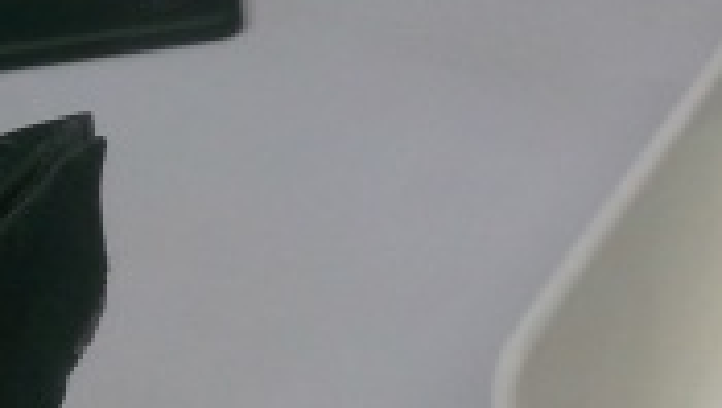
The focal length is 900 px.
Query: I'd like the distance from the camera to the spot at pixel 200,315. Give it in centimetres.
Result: 25.5 centimetres from the camera.
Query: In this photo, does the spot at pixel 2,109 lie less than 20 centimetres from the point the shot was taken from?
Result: no
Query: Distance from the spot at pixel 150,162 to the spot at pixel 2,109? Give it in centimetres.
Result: roughly 8.3 centimetres
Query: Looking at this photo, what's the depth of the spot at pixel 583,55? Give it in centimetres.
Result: 34.6 centimetres from the camera.
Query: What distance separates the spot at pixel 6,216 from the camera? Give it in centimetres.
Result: It's roughly 7.6 centimetres from the lens.
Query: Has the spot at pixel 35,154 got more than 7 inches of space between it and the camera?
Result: no
